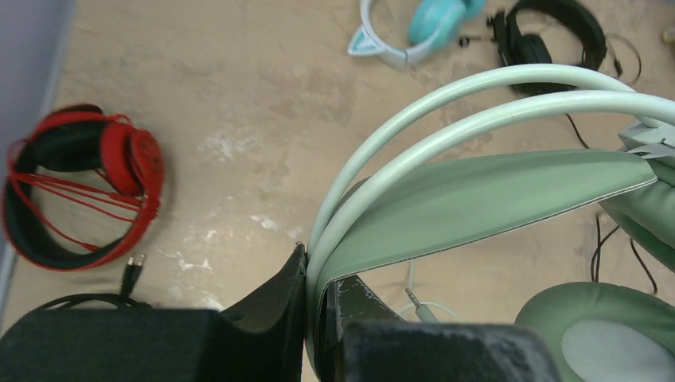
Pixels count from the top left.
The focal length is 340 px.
**quick one: does the small black headphones near (521,47) move right or left to get to the red headphones near (83,139)?**
Left.

**Compared to the red headphones near (83,139), which way vertically is the mint headphones near (439,17) in the image, down or up?**
Up.

**Along the horizontal axis of the image, is the red ear cup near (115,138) left or right of the small black headphones near (521,47)?**
Left.

**the spot where the mint headphones near (439,17) is: what camera-relative move (left/right, up/down, forward/back) gets the red ear cup near (115,138) there?**
Right by 37.4 centimetres, up by 17.9 centimetres, forward by 9.6 centimetres.

**In terms of width, is the red headphones near (83,139) larger than 20 centimetres? Return a boolean.**
False

**To bring the small black headphones near (521,47) over to the red headphones near (83,139), does the robot need to move it down or up in the image?**
Down.

